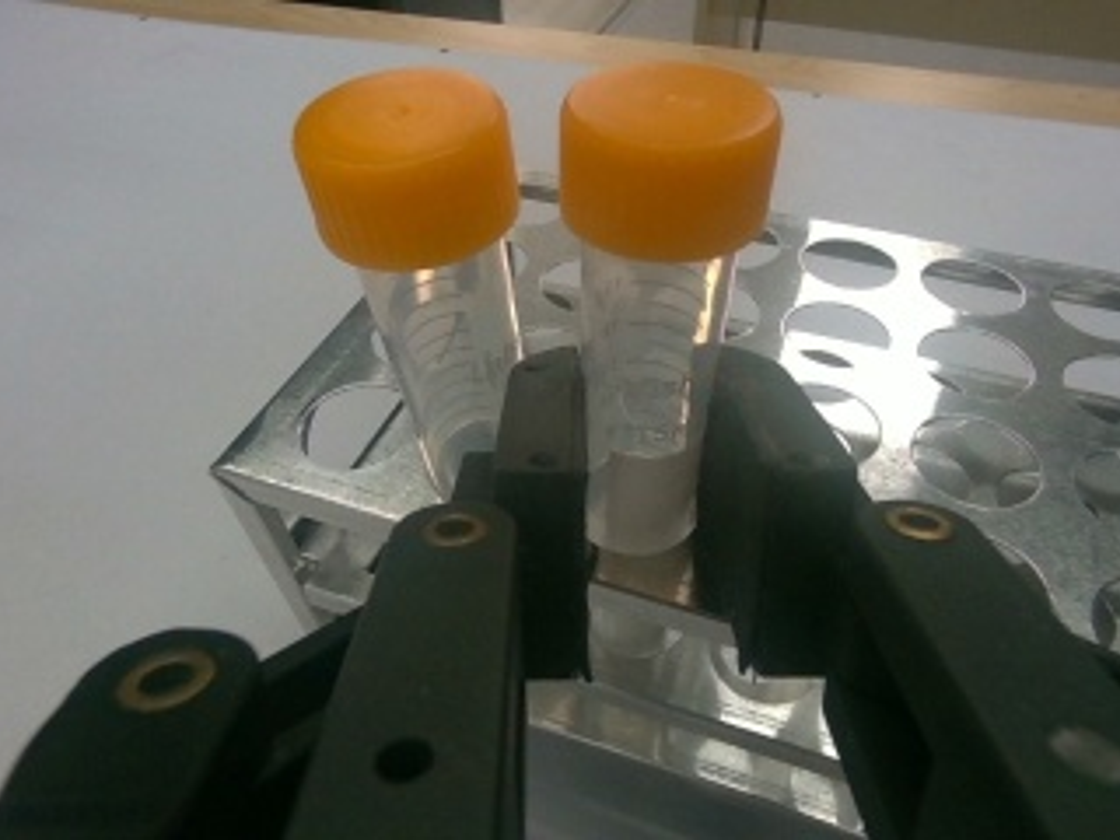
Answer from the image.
Estimate depth: the orange-capped tube at pixel (673, 127). Use centimeters. Return JSON. Answer: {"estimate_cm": 5.9}
How wide does the orange cap at pixel (404, 162) measure in centimeters? Return JSON. Answer: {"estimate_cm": 1.9}
